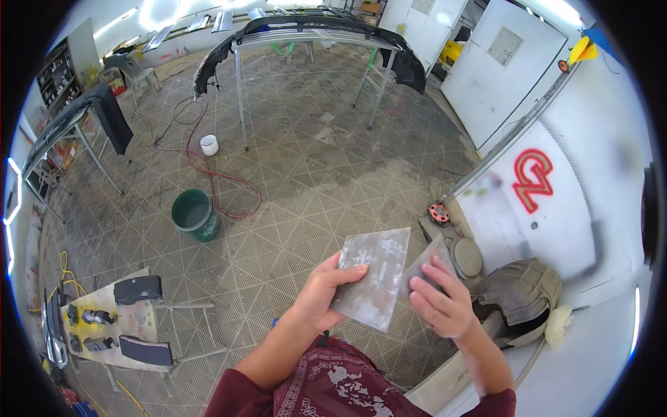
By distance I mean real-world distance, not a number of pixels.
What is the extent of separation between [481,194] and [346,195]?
1169 mm

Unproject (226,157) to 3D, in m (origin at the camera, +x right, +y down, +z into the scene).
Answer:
(-0.993, -0.555, 1.776)

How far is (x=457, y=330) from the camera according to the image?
0.781ft

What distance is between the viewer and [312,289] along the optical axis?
0.26 metres

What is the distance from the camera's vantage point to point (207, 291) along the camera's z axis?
128.8cm

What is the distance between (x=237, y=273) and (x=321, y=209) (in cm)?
81.6

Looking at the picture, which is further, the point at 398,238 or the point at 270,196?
the point at 270,196

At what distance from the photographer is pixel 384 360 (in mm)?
1263

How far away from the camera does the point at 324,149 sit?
1.98 m

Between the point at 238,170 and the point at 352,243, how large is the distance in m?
1.73

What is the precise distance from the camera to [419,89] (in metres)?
1.69

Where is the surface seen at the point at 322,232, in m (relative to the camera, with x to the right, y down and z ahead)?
(-0.075, 0.119, 1.617)

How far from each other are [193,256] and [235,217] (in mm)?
468

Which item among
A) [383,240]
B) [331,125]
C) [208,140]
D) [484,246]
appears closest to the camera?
[383,240]

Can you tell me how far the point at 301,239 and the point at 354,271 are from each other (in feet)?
4.35

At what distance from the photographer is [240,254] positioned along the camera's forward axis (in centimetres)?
144.2

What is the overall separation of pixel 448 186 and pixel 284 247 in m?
1.82

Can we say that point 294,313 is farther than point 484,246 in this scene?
No

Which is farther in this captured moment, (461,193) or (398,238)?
(461,193)

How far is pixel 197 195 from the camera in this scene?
1.23m

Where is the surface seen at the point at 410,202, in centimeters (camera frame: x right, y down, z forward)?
(72.3, -13.5, 190.1)

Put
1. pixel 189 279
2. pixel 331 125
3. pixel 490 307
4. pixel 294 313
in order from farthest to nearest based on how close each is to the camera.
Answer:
pixel 331 125
pixel 189 279
pixel 490 307
pixel 294 313

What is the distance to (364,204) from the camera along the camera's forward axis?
5.935 ft
